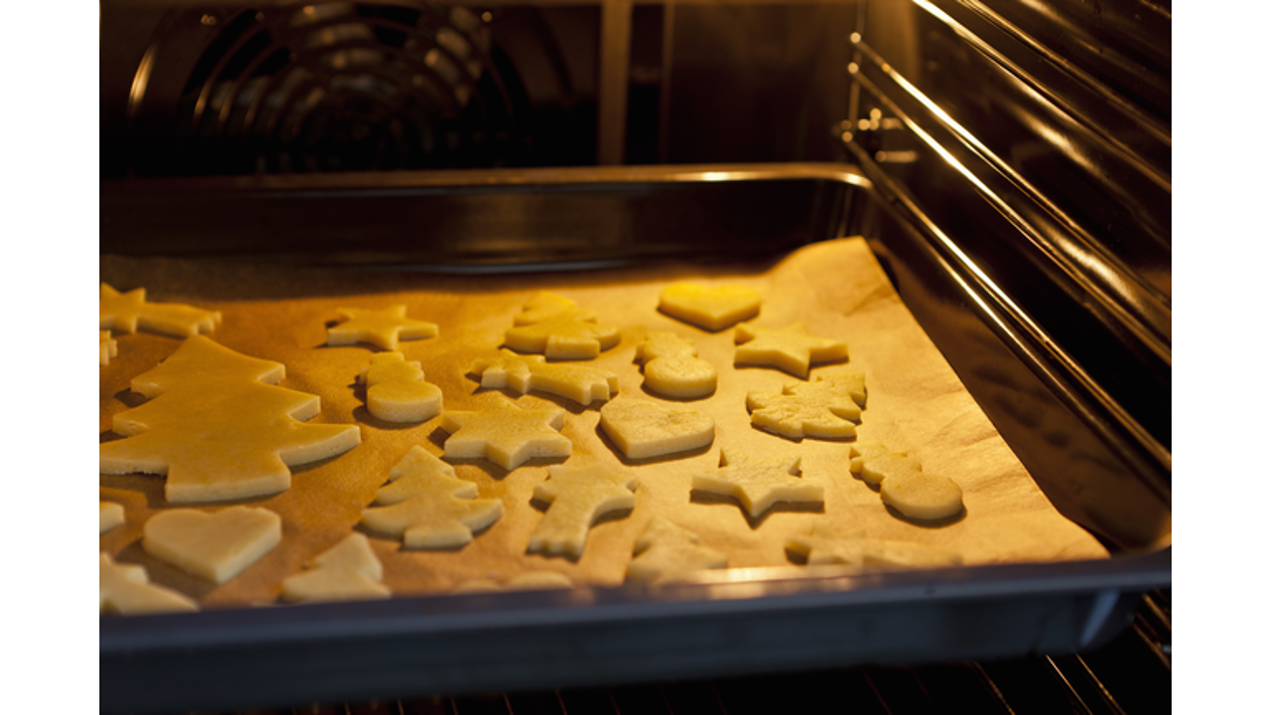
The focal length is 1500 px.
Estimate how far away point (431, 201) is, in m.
0.69
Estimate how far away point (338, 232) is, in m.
0.69
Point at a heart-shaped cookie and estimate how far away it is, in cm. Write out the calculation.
Location: (212, 540)
Edge pixels: (141, 543), (282, 537)
Apparent size = √((282 - 141)² + (543 - 537)²) = 141 px
True size ≈ 4.6 cm
Distance = focal length · true size / apparent size = 1500 · 4.6 / 141 = 48.9 cm
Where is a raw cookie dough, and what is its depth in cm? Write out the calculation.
Location: (220, 426)
Edge pixels: (111, 426), (359, 432)
Apparent size = √((359 - 111)² + (432 - 426)²) = 248 px
True size ≈ 9.2 cm
Distance = focal length · true size / apparent size = 1500 · 9.2 / 248 = 55.6 cm
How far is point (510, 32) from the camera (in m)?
0.74
